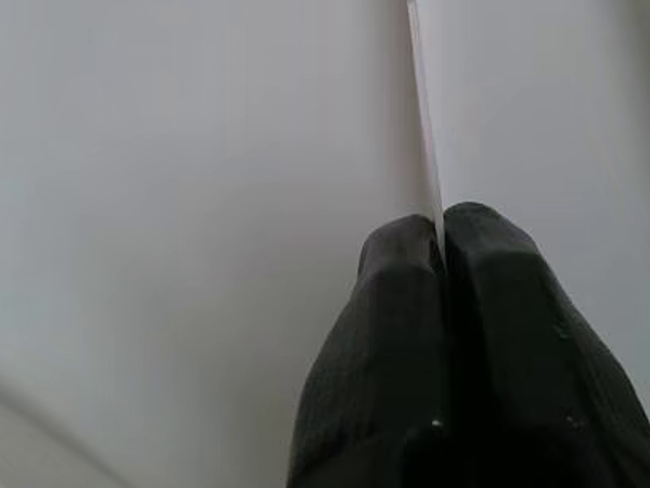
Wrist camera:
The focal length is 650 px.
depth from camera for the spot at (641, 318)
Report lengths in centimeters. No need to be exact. 11
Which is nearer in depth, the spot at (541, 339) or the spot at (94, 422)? spot at (541, 339)
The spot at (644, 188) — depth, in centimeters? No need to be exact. 12
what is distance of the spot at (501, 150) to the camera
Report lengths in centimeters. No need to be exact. 13
